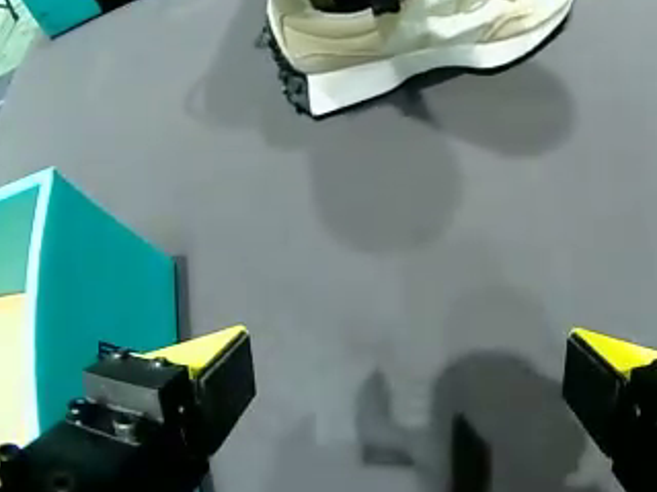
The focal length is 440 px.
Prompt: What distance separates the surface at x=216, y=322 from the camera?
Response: 304 mm.

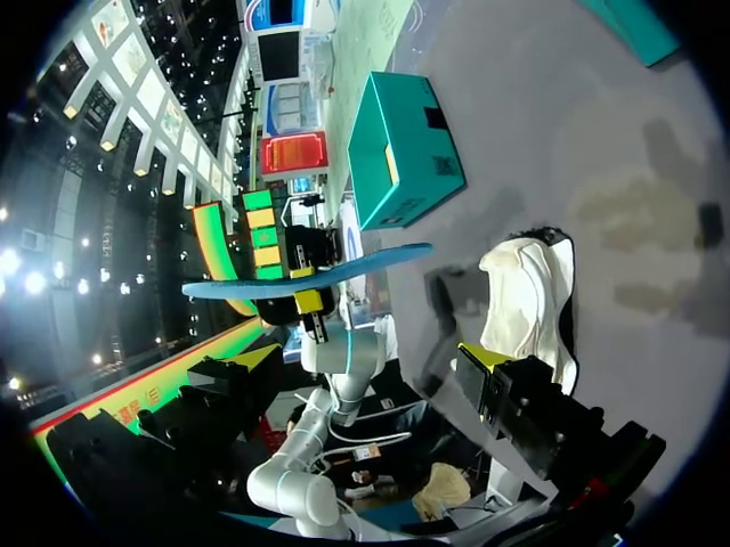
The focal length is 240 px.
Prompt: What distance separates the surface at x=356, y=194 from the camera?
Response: 754 mm.

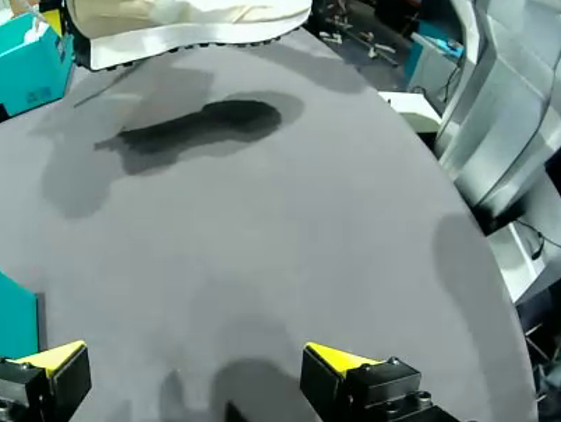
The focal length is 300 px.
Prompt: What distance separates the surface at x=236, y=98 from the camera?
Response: 460 mm.

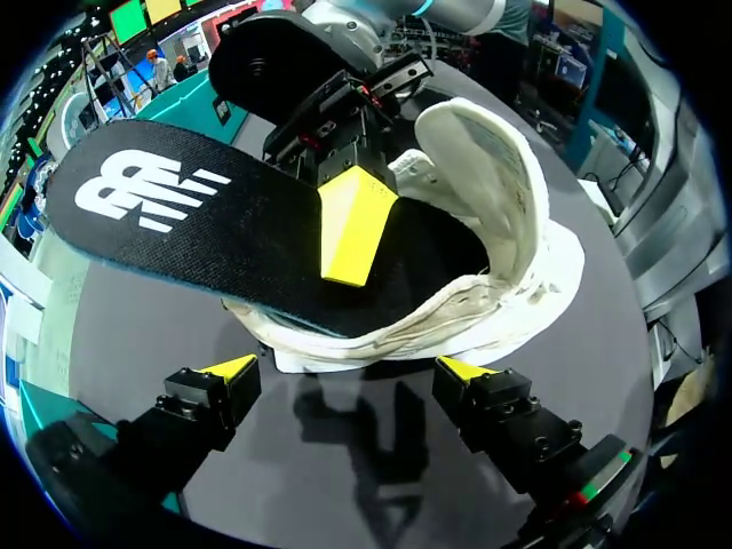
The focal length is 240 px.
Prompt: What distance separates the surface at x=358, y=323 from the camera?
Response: 100 mm.

